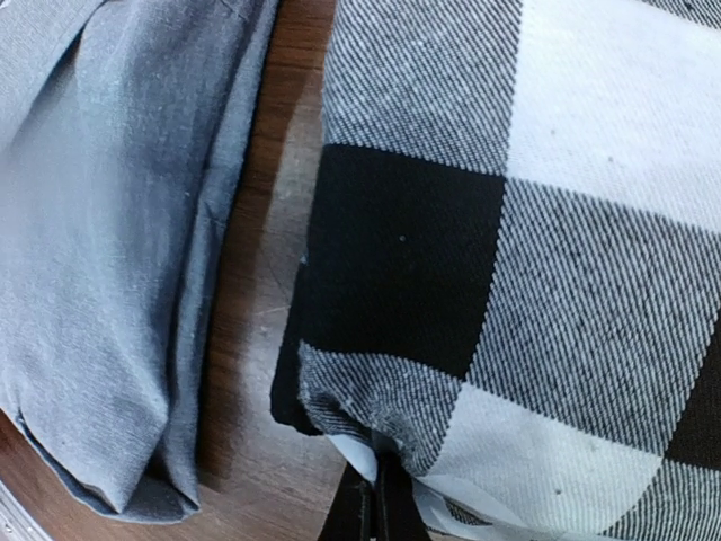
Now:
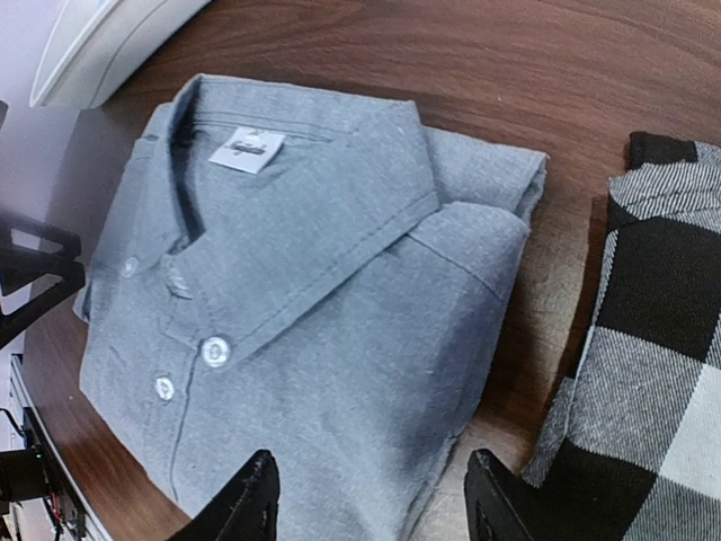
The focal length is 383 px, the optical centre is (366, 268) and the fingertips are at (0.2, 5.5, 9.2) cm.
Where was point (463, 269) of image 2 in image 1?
out of view
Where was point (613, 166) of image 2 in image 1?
out of view
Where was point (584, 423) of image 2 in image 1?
[337, 105]
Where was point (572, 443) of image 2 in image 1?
[326, 141]
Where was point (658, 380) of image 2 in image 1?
[455, 25]
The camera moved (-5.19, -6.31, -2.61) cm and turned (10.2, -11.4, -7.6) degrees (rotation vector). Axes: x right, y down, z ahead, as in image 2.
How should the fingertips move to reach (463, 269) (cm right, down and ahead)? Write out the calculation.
Match in image 1: out of view, so can't triangulate
Depth by eye ≈ 10.7 cm
Right of the camera = (x - centre x) * depth / focal length = (463 - 366) * 10.7 / 383 = 2.7 cm
Down from the camera = (y - centre y) * depth / focal length = (269 - 268) * 10.7 / 383 = 0.0 cm
From the fingertips = (right, down, depth) - fingertips = (2.7, 0.0, 10.7) - (0.2, 5.5, 9.2) = (2.5, -5.5, 1.5) cm
Is that point where the fingertips would close? no
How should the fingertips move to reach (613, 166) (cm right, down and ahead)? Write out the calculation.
Match in image 1: out of view, so can't triangulate
Depth by eye ≈ 12.4 cm
Right of the camera ≈ 9.6 cm
Down from the camera ≈ -4.0 cm
From the fingertips = (right, down, depth) - fingertips = (9.6, -4.0, 12.4) - (0.2, 5.5, 9.2) = (9.4, -9.5, 3.2) cm
Is that point where the fingertips would close? no
